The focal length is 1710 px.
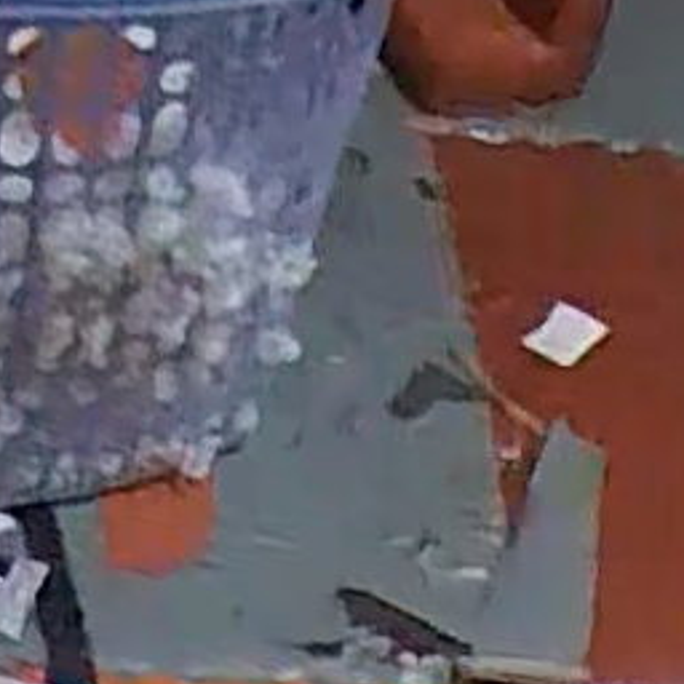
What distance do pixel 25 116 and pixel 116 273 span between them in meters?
0.116

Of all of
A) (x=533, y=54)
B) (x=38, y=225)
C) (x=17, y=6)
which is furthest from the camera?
(x=533, y=54)

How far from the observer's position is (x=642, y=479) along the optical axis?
1571 millimetres

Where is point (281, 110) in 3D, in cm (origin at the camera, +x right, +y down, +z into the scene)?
(-3.8, -14.4, 107.6)

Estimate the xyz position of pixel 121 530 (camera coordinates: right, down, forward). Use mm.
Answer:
(-147, 126, 1140)

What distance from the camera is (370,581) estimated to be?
112.5cm

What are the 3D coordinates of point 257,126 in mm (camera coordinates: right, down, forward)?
(-53, -136, 1091)

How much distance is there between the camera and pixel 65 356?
100.1 cm

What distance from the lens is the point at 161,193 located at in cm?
95.7

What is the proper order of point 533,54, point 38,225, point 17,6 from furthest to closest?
point 533,54
point 38,225
point 17,6

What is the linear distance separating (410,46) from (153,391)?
2.342 feet

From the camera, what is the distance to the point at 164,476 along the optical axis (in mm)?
1136

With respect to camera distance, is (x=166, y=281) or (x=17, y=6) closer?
(x=17, y=6)

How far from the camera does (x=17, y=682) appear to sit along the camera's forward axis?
0.994 meters

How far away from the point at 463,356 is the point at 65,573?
0.365 metres

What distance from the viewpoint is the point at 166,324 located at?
1.012 metres

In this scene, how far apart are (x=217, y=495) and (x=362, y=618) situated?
0.162 meters

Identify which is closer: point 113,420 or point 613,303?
point 113,420

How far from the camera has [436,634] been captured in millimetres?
1093

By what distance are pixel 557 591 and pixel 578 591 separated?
0.050 ft

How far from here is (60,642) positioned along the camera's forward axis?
1064mm

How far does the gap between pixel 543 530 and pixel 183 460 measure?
26.8 cm
